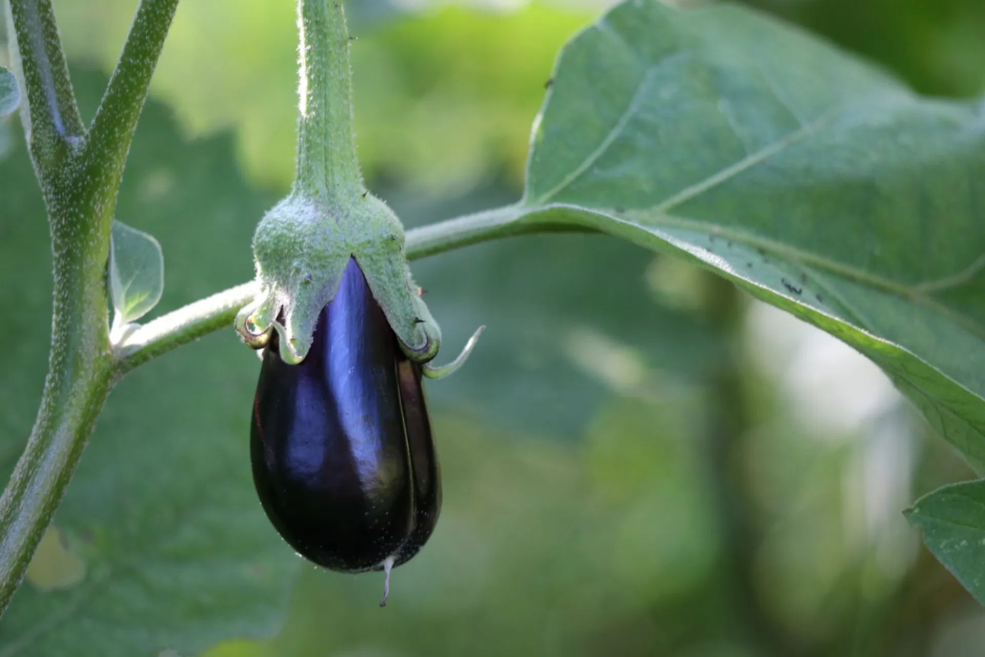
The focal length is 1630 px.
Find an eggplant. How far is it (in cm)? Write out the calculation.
Position in the image: (348, 441)
Opposite edges: (351, 258), (357, 572)
Apparent size = √((357 − 351)² + (572 − 258)²) = 314 px
True size ≈ 7.9 cm
Distance = focal length × true size ÷ apparent size = 1630 × 7.9 ÷ 314 = 41.0 cm
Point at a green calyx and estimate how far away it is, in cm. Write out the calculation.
Position in the image: (318, 268)
Opposite edges: (257, 262), (418, 290)
Apparent size = √((418 − 257)² + (290 − 262)²) = 163 px
True size ≈ 4.3 cm
Distance = focal length × true size ÷ apparent size = 1630 × 4.3 ÷ 163 = 43.0 cm
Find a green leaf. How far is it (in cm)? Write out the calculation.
Position in the image: (134, 273)
Opposite edges: (134, 229), (135, 320)
Apparent size = √((135 − 134)² + (320 − 229)²) = 91 px
True size ≈ 2.6 cm
Distance = focal length × true size ÷ apparent size = 1630 × 2.6 ÷ 91 = 46.6 cm
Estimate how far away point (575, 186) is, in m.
0.54
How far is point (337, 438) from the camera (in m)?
0.41
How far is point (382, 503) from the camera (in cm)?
41.0
